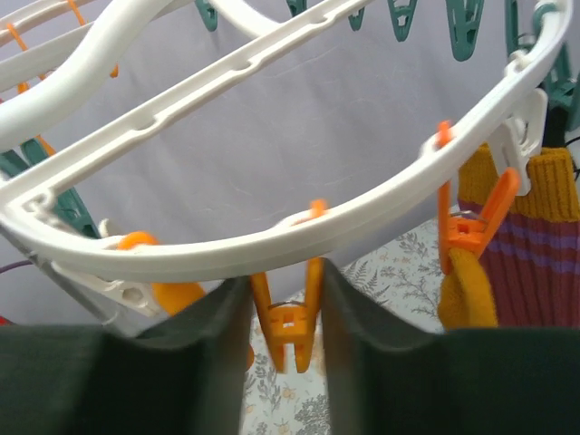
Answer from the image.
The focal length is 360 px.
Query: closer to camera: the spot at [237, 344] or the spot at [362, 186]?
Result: The nearer to the camera, of the spot at [237, 344] and the spot at [362, 186], is the spot at [237, 344].
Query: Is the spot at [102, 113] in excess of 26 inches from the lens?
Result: no
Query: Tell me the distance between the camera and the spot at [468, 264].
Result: Seen from the camera, the spot at [468, 264] lies at a depth of 5.8 inches.
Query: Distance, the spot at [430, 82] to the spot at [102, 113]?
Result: The spot at [430, 82] and the spot at [102, 113] are 18.8 inches apart.
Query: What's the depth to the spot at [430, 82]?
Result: From the viewpoint of this photo, the spot at [430, 82] is 21.3 inches away.
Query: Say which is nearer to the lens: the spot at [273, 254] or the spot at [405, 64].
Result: Of the spot at [273, 254] and the spot at [405, 64], the shallower in depth is the spot at [273, 254].
